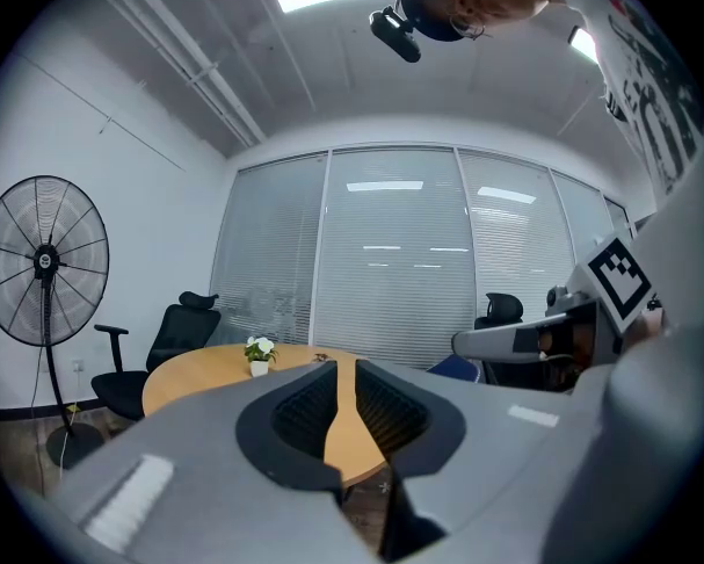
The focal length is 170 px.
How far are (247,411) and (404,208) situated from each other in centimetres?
136.0

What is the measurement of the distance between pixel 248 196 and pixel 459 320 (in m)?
2.078

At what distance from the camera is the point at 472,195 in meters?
1.126

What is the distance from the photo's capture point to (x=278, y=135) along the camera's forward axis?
1501 mm

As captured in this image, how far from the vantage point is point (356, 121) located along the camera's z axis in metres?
1.373

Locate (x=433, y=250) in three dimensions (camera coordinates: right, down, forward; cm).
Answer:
(56.0, -21.8, 113.5)

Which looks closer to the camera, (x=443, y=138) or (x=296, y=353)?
(x=296, y=353)

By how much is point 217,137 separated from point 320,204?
167.1 centimetres

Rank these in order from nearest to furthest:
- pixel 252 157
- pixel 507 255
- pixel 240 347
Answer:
pixel 240 347
pixel 507 255
pixel 252 157

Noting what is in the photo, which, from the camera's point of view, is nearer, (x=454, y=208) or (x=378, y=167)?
(x=454, y=208)

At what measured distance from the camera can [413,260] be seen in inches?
45.18

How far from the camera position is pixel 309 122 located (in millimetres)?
1463

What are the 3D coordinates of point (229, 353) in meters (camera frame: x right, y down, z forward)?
(-0.617, 0.365, 0.739)

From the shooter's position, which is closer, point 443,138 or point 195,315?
point 195,315

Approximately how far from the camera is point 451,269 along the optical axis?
1.099 meters

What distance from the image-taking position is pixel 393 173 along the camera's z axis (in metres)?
1.250

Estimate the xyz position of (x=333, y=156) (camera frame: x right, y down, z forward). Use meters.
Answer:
(-0.163, -1.134, 1.360)

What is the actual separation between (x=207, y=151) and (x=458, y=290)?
106.50 inches

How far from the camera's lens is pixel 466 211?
1.124 m

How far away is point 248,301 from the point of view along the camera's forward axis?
51.52 inches

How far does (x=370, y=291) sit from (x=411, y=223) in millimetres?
570

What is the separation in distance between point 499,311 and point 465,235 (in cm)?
58.1

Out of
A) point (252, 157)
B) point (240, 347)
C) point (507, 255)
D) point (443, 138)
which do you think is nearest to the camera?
point (240, 347)
